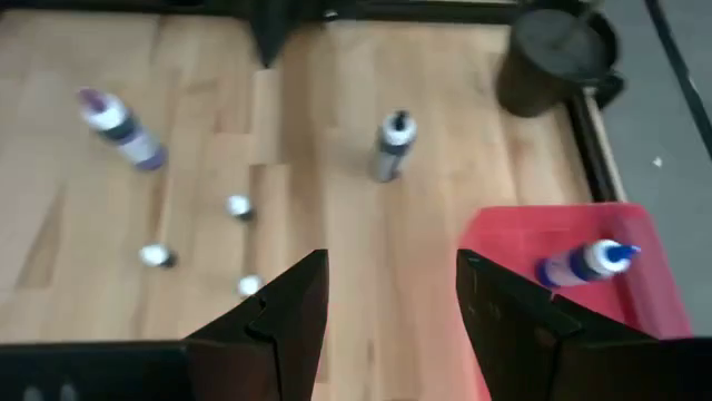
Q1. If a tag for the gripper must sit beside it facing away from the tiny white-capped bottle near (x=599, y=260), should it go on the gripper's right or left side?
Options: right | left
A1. left

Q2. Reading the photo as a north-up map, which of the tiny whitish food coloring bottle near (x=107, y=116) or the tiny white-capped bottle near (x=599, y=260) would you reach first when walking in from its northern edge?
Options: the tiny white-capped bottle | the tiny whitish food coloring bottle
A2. the tiny whitish food coloring bottle

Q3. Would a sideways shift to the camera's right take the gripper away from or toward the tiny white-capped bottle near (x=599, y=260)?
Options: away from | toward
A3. toward

